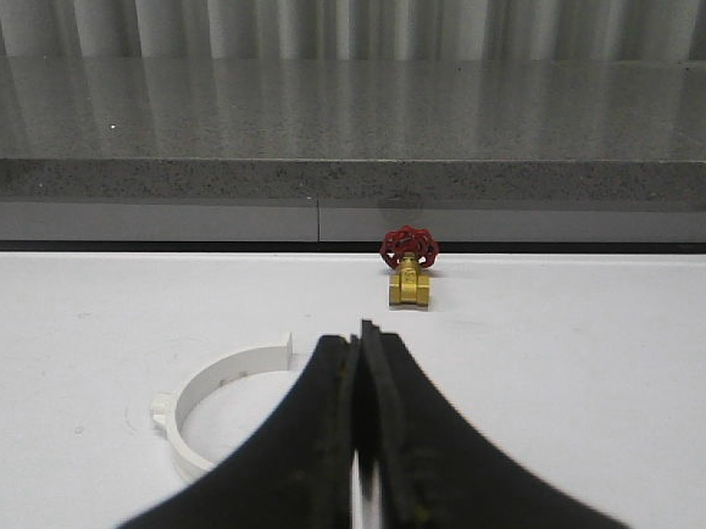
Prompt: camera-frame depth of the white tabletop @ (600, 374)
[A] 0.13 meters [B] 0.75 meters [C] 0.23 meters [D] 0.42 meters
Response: [D] 0.42 meters

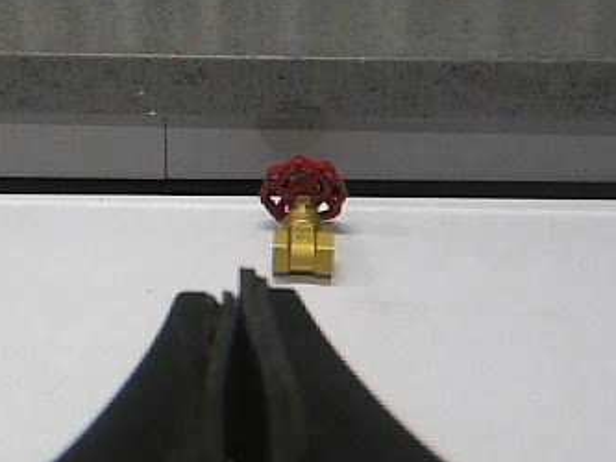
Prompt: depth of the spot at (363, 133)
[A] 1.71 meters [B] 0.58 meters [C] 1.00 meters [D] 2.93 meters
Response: [B] 0.58 meters

